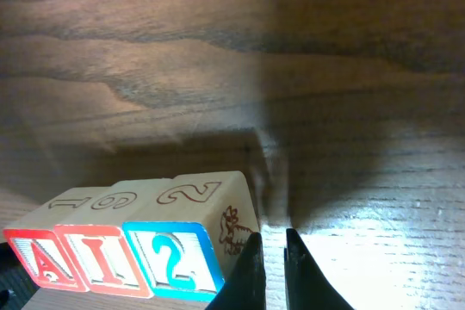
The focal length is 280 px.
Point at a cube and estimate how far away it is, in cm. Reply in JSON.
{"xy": [30, 236], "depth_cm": 9.7}
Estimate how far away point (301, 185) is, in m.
0.094
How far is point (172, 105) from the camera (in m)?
0.095
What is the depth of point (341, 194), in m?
0.091
